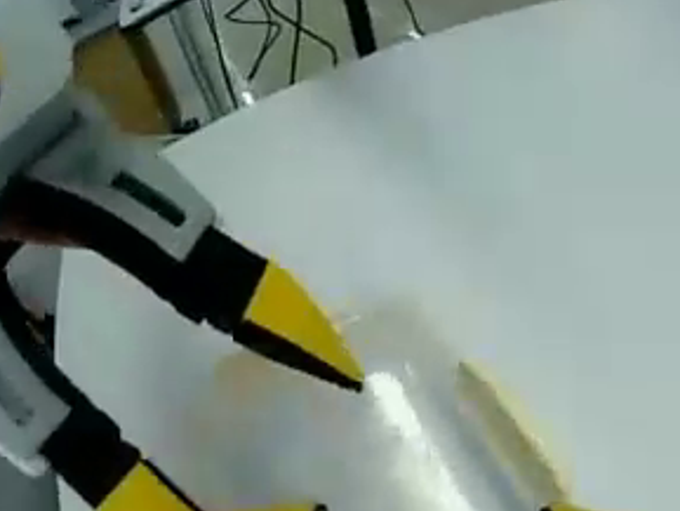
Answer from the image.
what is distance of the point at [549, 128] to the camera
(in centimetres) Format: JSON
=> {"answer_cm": 36.0}
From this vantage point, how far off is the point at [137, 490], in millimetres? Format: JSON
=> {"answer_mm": 115}
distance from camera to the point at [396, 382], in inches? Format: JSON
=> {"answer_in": 9.8}
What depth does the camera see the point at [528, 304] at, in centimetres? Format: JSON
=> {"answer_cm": 25.8}
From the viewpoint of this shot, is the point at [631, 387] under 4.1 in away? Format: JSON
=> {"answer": false}
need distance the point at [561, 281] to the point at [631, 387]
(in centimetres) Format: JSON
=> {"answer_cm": 7.7}
